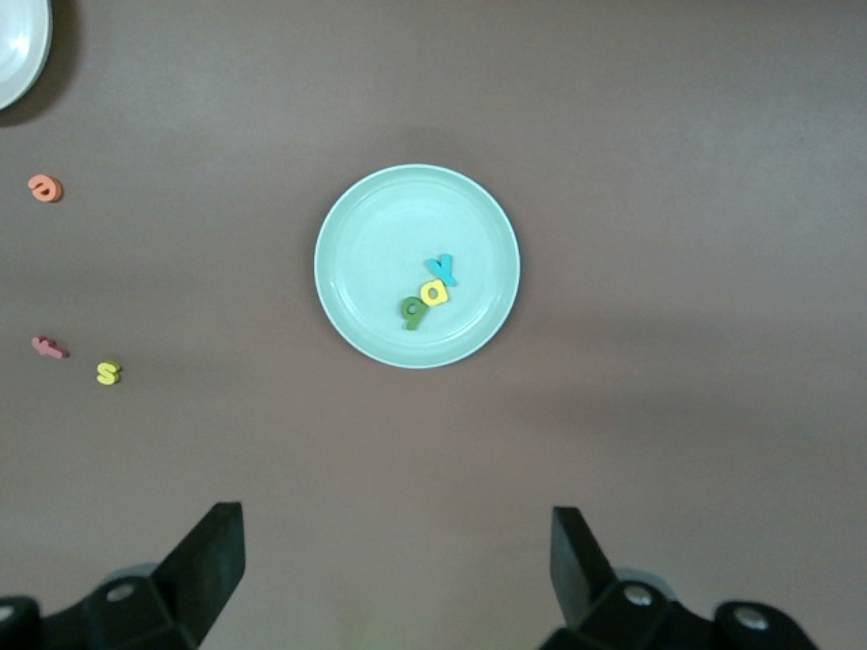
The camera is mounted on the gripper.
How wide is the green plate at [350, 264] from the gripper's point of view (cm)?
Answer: 20.0 cm
